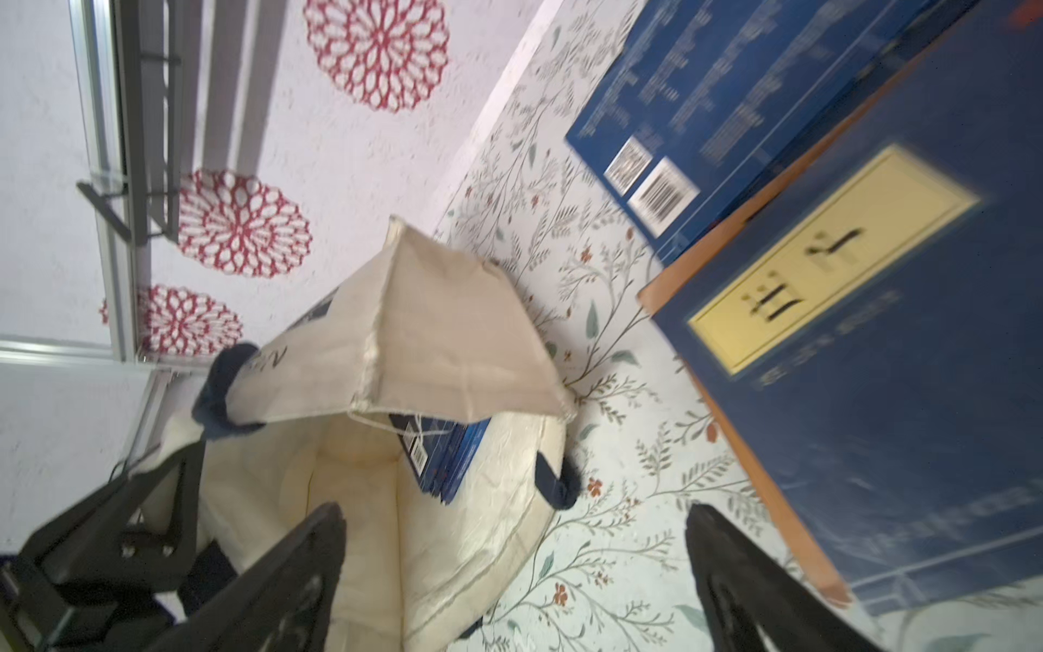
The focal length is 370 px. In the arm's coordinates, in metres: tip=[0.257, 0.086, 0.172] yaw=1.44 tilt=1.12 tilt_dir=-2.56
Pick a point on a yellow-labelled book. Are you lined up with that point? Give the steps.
Yellow-labelled book: pixel (904, 428)
Where the gripper would land if lowered vertically: (776, 483)
Offset right in the image ≈ 0.061 m
Offset up in the image ≈ 0.024 m
Image right, in the arm's axes = (cos(yaw), sin(yaw)) = (cos(1.44), sin(1.44)) = (0.130, 0.991)
Image up, in the arm's axes = (-sin(yaw), cos(yaw)) = (-0.991, 0.130)
Move = offset right × image right + offset up × image up = 0.061 × (0.130, 0.991) + 0.024 × (-0.991, 0.130) = (-0.016, 0.064) m
New position = tip + move = (0.257, 0.086) + (-0.016, 0.064) = (0.241, 0.150) m
Distance to move = √((-0.016)² + 0.064²) = 0.066 m
Lined up (within 0.02 m)? 0.066 ≥ 0.02, so no
